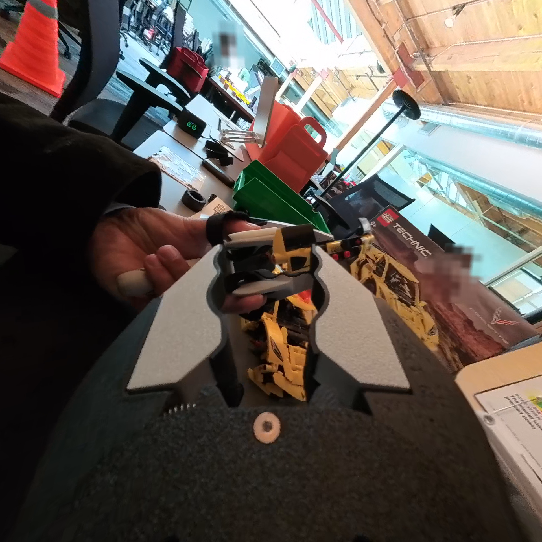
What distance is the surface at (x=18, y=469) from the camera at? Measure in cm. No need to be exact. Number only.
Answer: 11
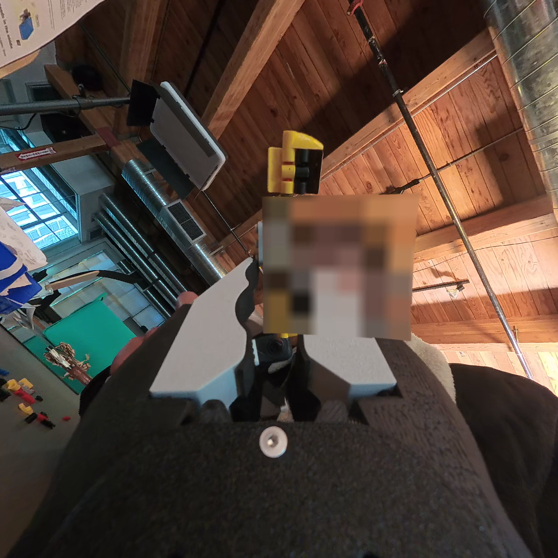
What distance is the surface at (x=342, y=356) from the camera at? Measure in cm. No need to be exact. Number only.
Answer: 7
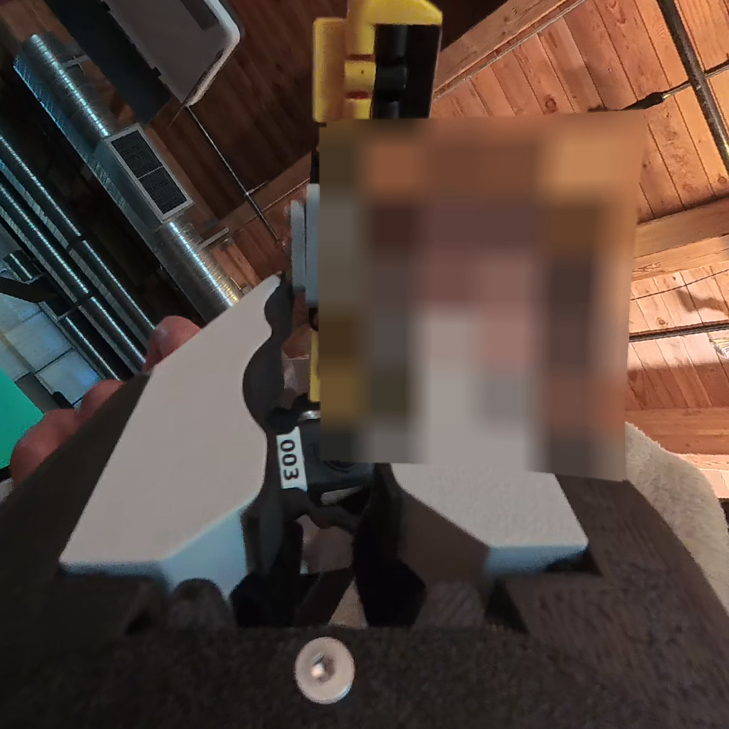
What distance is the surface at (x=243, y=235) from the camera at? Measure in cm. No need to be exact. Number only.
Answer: 448
